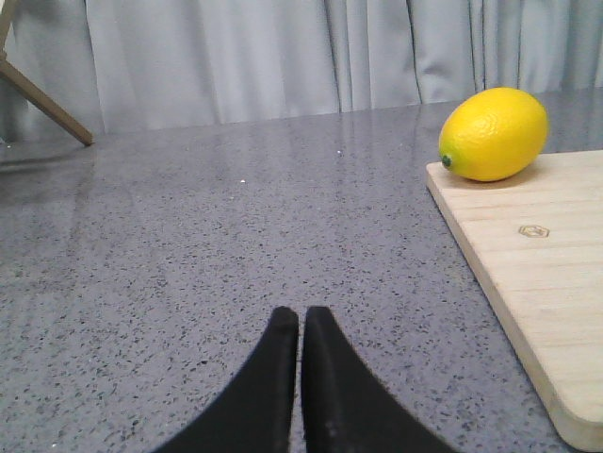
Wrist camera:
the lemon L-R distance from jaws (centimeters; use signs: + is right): 14.1
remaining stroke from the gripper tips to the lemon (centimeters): 23.2
